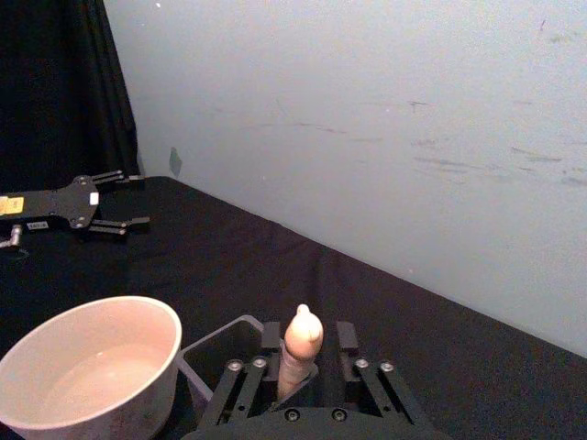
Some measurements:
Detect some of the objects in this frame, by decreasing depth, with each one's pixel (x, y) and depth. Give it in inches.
- white bowl: [105, 368], 12.8 in
- gray plastic tray: [203, 362], 8.2 in

